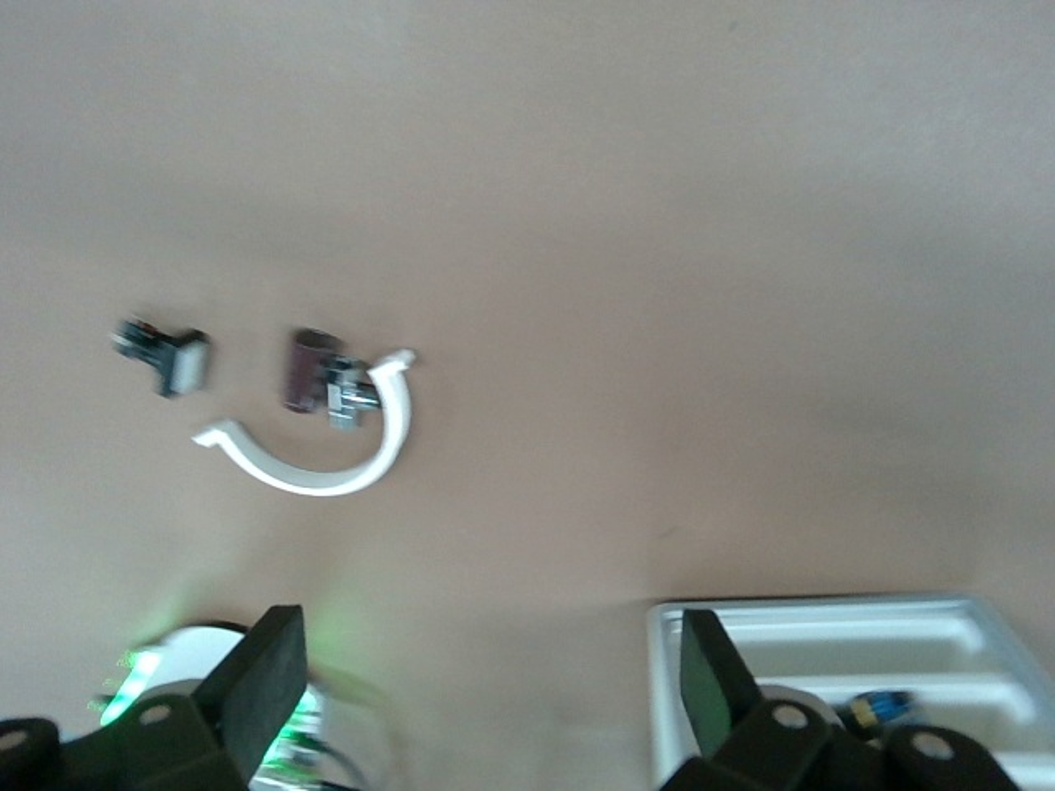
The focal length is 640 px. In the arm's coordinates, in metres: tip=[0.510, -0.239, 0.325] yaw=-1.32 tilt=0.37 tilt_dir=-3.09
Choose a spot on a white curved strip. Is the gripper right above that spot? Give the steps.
White curved strip: at (323, 485)
Where the gripper would land: (551, 290)
Gap right in the picture ~ -0.193 m
Gap up in the picture ~ -0.168 m
Picture right, in the arm's axes = (cos(yaw), sin(yaw)) = (cos(-1.32), sin(-1.32)) = (0.248, -0.969)
Picture up, in the arm's axes = (-sin(yaw), cos(yaw)) = (0.969, 0.248)
Move = gap right * picture right + gap up * picture up = -0.193 * (0.248, -0.969) + (-0.168) * (0.969, 0.248) = (-0.211, 0.145) m
Target = tip + move = (0.510, -0.239) + (-0.211, 0.145) = (0.299, -0.094) m
Distance to move = sqrt((-0.211)**2 + 0.145**2) = 0.256 m
Lined up (within 0.02 m)? 0.256 >= 0.02, so no
